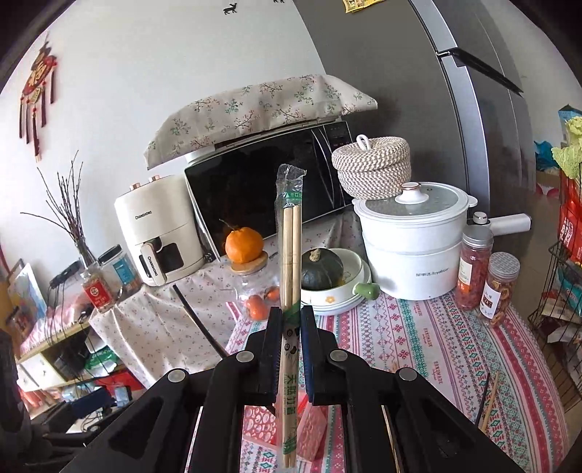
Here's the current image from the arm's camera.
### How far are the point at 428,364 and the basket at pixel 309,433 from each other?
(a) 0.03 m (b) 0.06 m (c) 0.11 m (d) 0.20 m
(d)

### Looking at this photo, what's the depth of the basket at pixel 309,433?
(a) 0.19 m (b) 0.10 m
(a)

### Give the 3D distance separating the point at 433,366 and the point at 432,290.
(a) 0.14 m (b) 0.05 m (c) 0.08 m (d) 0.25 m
(a)

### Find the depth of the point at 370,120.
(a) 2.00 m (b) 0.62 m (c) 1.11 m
(b)

